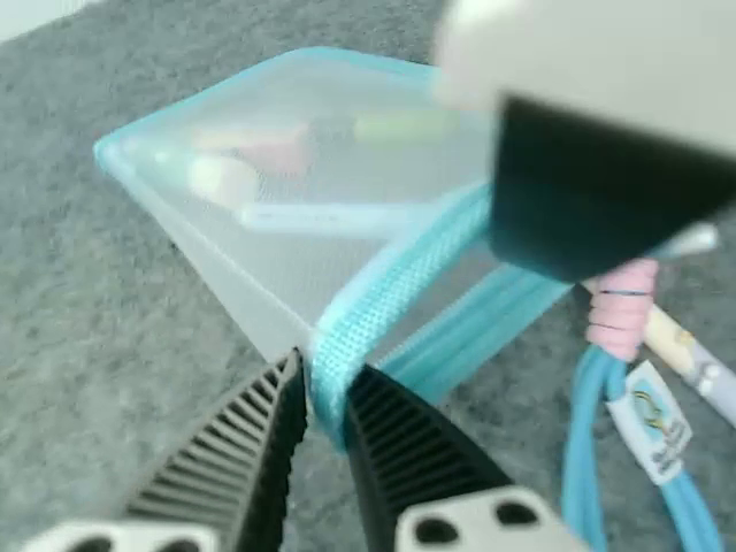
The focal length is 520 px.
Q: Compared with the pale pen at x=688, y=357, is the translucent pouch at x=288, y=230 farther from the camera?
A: Yes.
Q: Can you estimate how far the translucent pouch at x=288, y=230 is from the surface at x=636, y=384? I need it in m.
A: 0.134 m.
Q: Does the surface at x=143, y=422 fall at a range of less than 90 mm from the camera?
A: No.
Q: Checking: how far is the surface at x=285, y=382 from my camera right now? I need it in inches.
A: 4.3 in.
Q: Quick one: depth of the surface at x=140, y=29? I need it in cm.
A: 30.1 cm.
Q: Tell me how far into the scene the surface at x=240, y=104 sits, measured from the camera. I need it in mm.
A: 264 mm.
